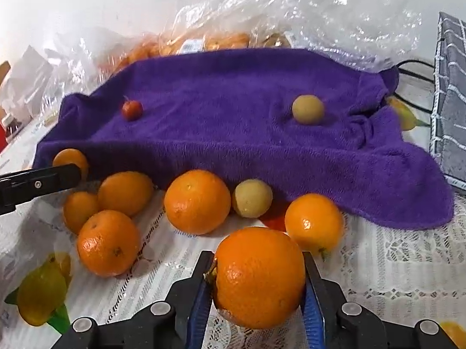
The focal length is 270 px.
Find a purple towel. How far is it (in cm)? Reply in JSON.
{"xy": [216, 111], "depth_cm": 24.8}
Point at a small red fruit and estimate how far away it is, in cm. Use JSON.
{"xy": [133, 109], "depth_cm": 25.7}
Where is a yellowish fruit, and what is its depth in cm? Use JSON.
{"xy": [251, 198], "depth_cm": 15.1}
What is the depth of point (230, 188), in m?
0.166
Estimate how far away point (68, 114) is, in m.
0.240
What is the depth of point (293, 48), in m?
0.282
